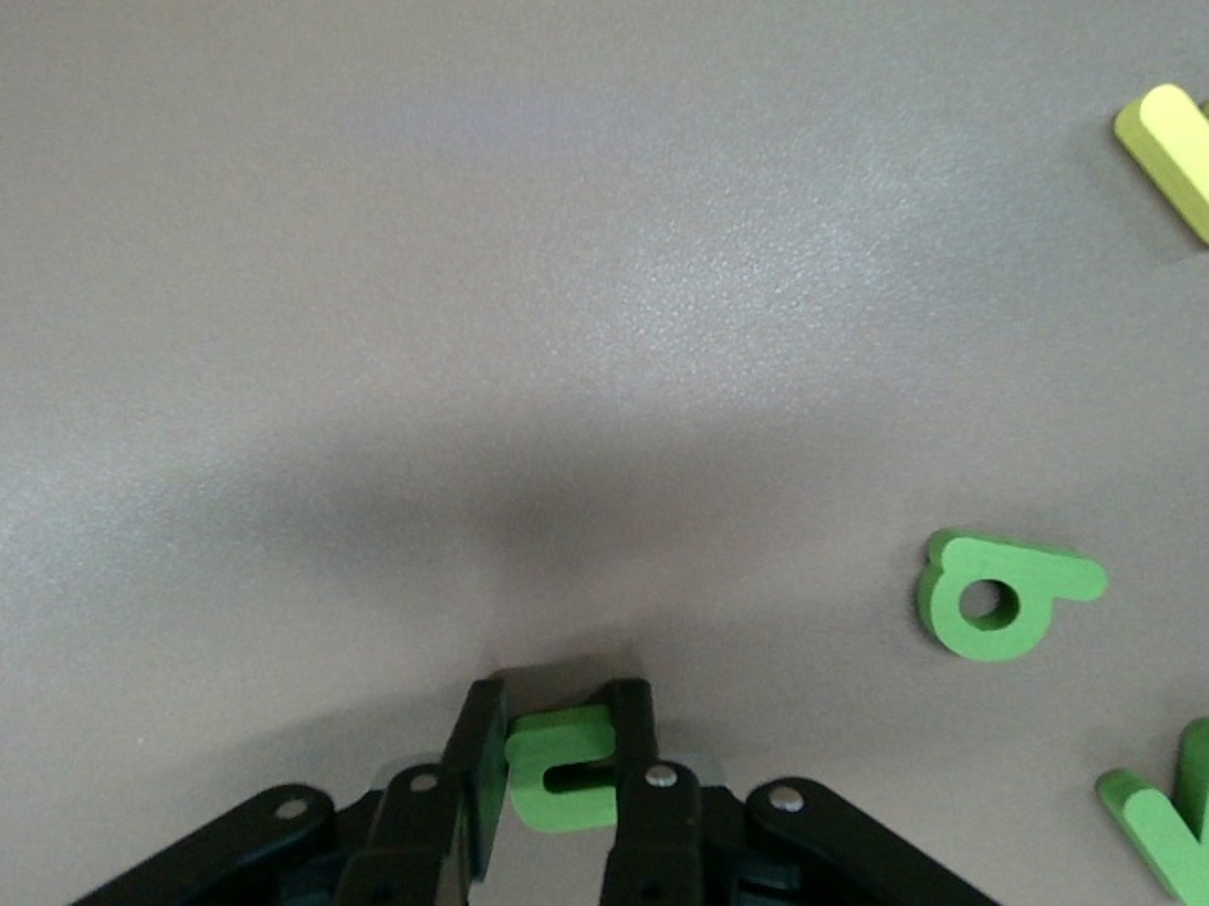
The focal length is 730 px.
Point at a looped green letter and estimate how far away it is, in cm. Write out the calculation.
Position in the image: (1034, 574)
Opposite edges: (998, 659), (1020, 544)
Size in the image = √((1020 - 998)² + (659 - 544)²) = 117 px
True size ≈ 2.3 cm
Distance from the camera = focal length × true size / size in the image = 730 × 2.3 / 117 = 14.4 cm
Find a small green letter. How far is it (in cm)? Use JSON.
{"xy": [1164, 831], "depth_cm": 14.4}
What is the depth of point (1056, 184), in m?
0.142
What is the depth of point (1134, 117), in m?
0.134
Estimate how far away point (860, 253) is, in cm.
14.5
